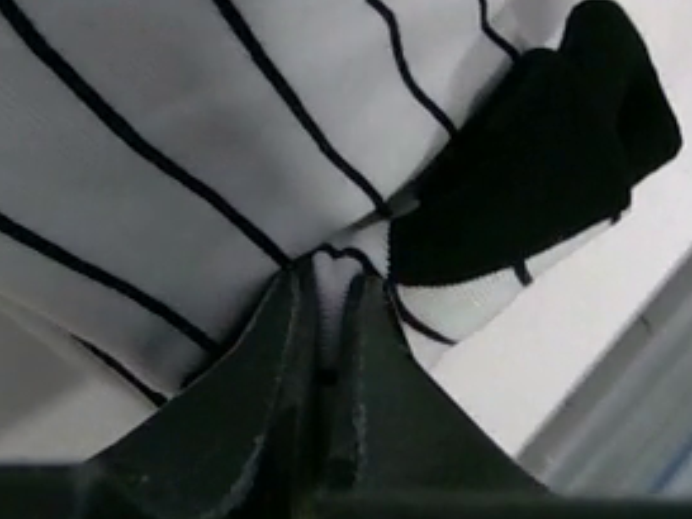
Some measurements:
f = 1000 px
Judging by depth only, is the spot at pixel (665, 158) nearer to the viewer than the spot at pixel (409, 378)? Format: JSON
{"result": false}

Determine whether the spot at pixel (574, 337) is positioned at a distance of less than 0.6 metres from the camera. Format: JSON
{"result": true}

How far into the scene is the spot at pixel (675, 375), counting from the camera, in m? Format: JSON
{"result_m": 0.281}

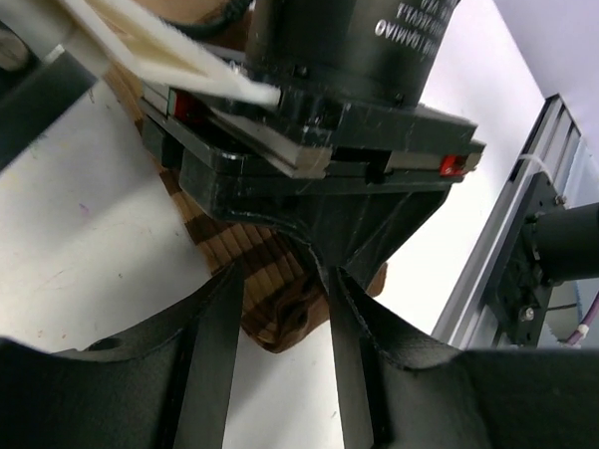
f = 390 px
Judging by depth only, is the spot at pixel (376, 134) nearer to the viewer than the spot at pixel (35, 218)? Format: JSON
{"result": true}

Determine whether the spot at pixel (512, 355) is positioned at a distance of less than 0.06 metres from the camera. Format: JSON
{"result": true}

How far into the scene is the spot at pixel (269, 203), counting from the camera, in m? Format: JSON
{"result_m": 0.103}

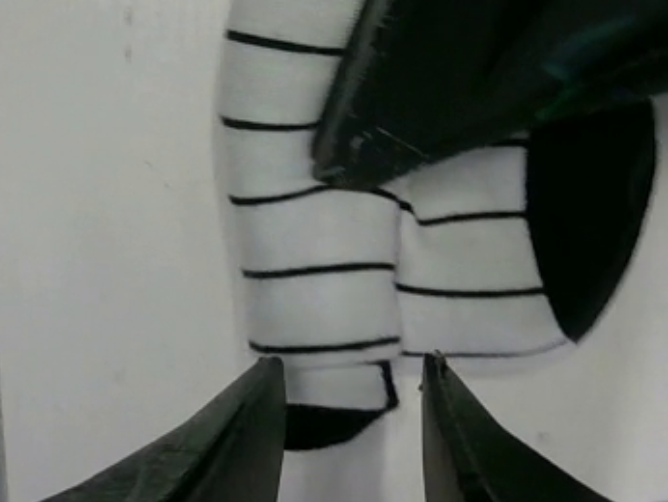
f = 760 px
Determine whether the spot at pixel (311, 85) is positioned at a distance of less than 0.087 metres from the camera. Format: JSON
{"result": false}

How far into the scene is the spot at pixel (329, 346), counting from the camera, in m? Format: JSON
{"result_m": 0.172}

